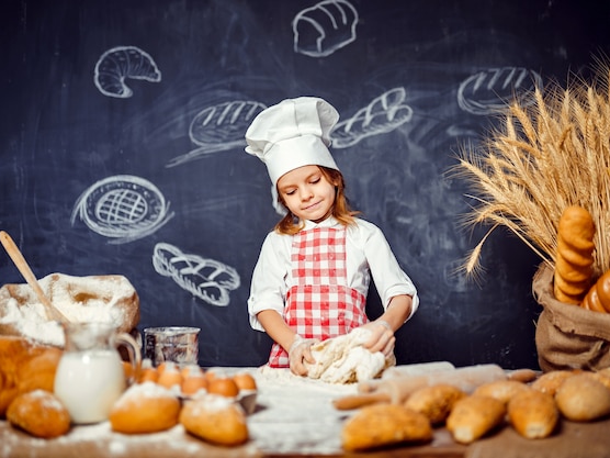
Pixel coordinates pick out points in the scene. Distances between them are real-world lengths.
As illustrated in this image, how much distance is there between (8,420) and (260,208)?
60.1 inches

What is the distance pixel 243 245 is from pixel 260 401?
1.28 meters

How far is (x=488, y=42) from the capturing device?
2486mm

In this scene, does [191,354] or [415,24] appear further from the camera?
[415,24]

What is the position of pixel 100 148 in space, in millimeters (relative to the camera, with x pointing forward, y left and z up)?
(2491, 846, 331)

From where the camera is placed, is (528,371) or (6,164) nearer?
(528,371)

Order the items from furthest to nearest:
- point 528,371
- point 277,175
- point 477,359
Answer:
point 477,359 > point 277,175 > point 528,371

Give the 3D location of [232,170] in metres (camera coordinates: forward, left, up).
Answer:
(2.50, 0.30, 0.24)

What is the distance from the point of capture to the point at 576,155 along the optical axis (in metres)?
1.68

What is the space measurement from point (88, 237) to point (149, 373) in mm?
1447

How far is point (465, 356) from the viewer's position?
2453mm

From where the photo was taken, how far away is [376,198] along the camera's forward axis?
2.49 metres

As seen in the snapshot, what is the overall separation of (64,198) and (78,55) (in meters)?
0.60

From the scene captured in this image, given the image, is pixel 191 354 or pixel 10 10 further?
pixel 10 10

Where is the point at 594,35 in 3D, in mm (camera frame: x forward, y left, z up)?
(2464, -1188, 794)

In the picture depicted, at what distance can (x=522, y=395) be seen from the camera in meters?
1.07

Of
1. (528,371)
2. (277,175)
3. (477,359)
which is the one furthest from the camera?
(477,359)

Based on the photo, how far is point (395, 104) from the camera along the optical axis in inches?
98.4

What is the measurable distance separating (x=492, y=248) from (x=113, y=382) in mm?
1800

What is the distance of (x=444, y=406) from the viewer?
1072 millimetres

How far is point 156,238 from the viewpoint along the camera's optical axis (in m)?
2.49

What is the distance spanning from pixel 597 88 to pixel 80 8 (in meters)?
2.23

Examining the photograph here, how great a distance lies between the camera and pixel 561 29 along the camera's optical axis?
2471 millimetres
